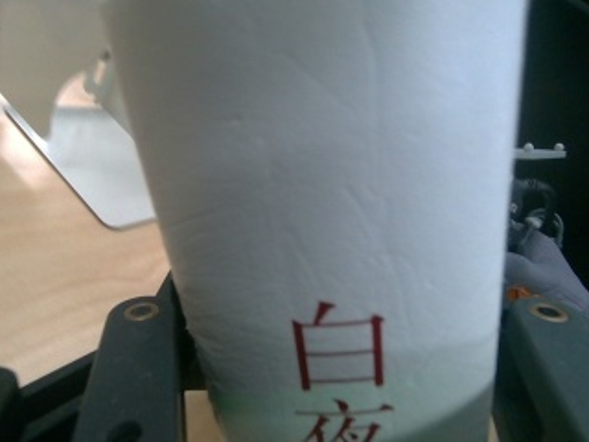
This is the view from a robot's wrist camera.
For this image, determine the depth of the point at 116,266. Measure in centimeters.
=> around 23.7 centimeters
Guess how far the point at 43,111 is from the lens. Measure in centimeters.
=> around 24.0 centimeters
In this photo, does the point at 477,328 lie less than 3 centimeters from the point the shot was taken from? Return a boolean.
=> false
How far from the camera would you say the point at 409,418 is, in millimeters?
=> around 71 millimeters
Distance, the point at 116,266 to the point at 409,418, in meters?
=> around 0.210 meters
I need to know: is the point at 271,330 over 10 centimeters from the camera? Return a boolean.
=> false
